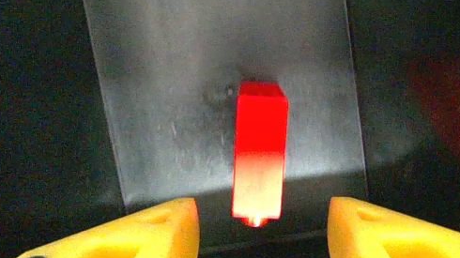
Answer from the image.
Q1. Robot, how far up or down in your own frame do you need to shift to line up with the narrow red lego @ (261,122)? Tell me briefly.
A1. Target offset 1.3 cm up.

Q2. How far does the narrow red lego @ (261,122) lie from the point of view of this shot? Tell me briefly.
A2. 11.0 cm or so.

